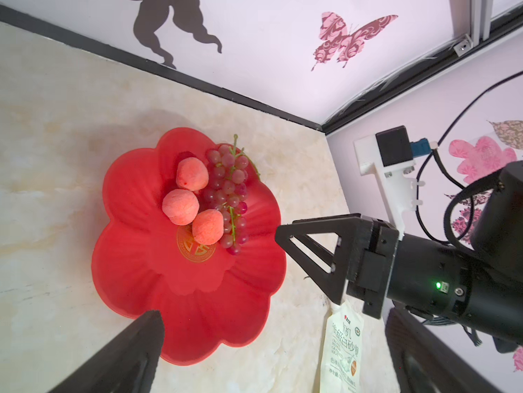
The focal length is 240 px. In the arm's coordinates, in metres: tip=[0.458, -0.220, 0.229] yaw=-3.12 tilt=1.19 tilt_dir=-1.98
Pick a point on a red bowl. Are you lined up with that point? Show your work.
Red bowl: pixel (209, 289)
Going straight down, the gripper lands at: (105, 334)
Gap right in the image ≈ 0.107 m
Gap up in the image ≈ 0.050 m
Image right, in the arm's axes = (cos(yaw), sin(yaw)) = (cos(-3.12), sin(-3.12)) = (-1.000, -0.022)
Image up, in the arm's axes = (-sin(yaw), cos(yaw)) = (0.022, -1.000)
Move = gap right × image right + gap up × image up = 0.107 × (-1.000, -0.022) + 0.050 × (0.022, -1.000) = (-0.106, -0.052) m
Goal = tip + move = (0.458, -0.220) + (-0.106, -0.052) = (0.352, -0.272) m
Distance to move = √((-0.106)² + (-0.052)²) = 0.118 m
Lined up (within 0.02 m)? 0.118 ≥ 0.02, so no
